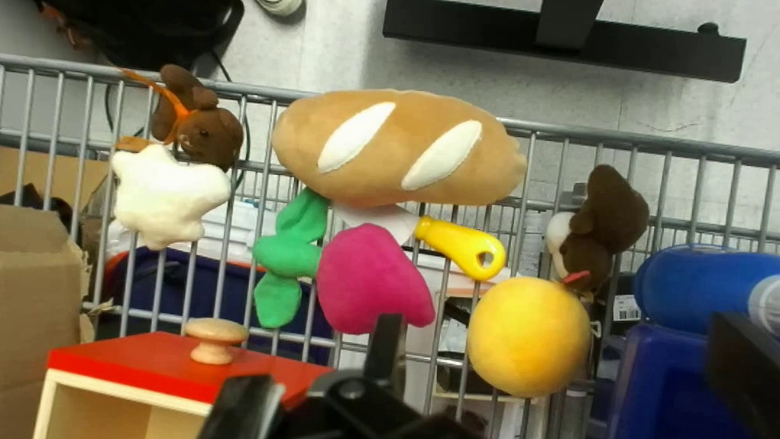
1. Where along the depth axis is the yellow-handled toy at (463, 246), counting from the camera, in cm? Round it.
Approximately 33 cm.
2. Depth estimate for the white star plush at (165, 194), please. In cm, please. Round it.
Approximately 32 cm.
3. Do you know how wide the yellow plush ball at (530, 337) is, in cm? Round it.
Approximately 7 cm.
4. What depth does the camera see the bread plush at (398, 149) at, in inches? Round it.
Approximately 11 in.
